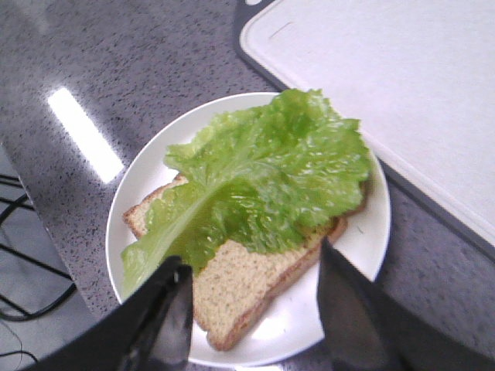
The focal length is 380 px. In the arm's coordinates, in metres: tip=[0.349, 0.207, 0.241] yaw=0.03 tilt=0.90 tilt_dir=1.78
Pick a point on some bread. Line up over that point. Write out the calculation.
Bread: at (236, 287)
Where the gripper would land: (297, 331)
Offset right in the image ≈ -0.033 m
Offset up in the image ≈ 0.024 m
Image right, in the arm's axes = (cos(yaw), sin(yaw)) = (cos(0.03), sin(0.03)) = (1.000, 0.030)
Image up, in the arm's axes = (-sin(yaw), cos(yaw)) = (-0.030, 1.000)
Move = offset right · image right + offset up · image up = -0.033 · (1.000, 0.030) + 0.024 · (-0.030, 1.000) = (-0.034, 0.023) m
New position = tip + move = (0.349, 0.207) + (-0.034, 0.023) = (0.315, 0.230) m
Distance to move = √((-0.034)² + 0.023²) = 0.041 m
Lined up to begin with (within 0.02 m)? 0.041 ≥ 0.02, so no
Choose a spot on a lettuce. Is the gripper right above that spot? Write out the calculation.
Lettuce: at (272, 169)
Where the gripper would land: (297, 331)
Offset right in the image ≈ -0.004 m
Offset up in the image ≈ 0.083 m
Image right, in the arm's axes = (cos(yaw), sin(yaw)) = (cos(0.03), sin(0.03)) = (1.000, 0.030)
Image up, in the arm's axes = (-sin(yaw), cos(yaw)) = (-0.030, 1.000)
Move = offset right · image right + offset up · image up = -0.004 · (1.000, 0.030) + 0.083 · (-0.030, 1.000) = (-0.006, 0.083) m
New position = tip + move = (0.349, 0.207) + (-0.006, 0.083) = (0.343, 0.290) m
Distance to move = √((-0.006)² + 0.083²) = 0.083 m
Lined up (within 0.02 m)? 0.083 ≥ 0.02, so no
